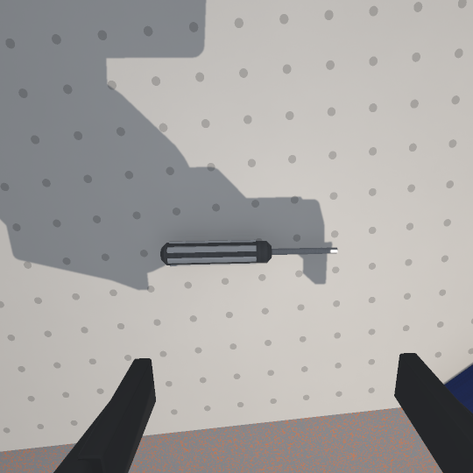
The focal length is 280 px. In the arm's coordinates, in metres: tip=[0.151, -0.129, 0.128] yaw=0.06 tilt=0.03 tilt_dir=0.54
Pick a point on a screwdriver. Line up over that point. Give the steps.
Screwdriver: at (227, 252)
Going straight down, the gripper lands at: (261, 291)
Error right in the picture ≈ -0.022 m
Error up in the picture ≈ 0.033 m
Picture right, in the arm's axes = (cos(yaw), sin(yaw)) = (cos(0.06), sin(0.06)) = (0.998, 0.060)
Picture up, in the arm's axes = (-sin(yaw), cos(yaw)) = (-0.060, 0.998)
Move = error right × picture right + error up × picture up = -0.022 × (0.998, 0.060) + 0.033 × (-0.060, 0.998) = (-0.024, 0.032) m
New position = tip + move = (0.151, -0.129) + (-0.024, 0.032) = (0.127, -0.097) m
Distance to move = √((-0.024)² + 0.032²) = 0.040 m
Lined up before moving (within 0.02 m)? 0.040 ≥ 0.02, so no
